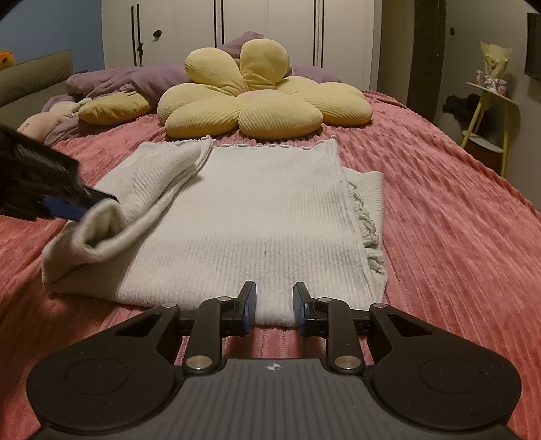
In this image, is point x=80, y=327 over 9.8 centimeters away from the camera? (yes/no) yes
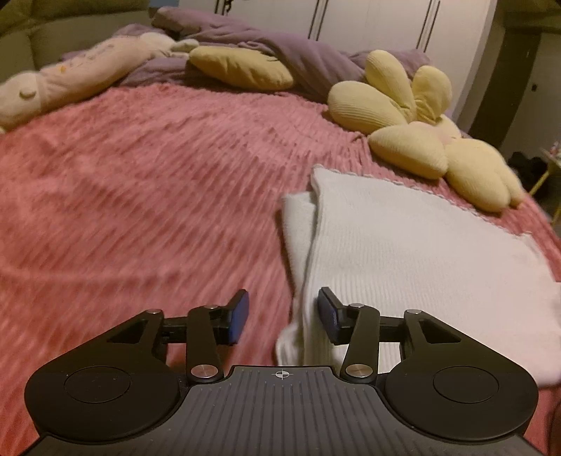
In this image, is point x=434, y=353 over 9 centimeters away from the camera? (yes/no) no
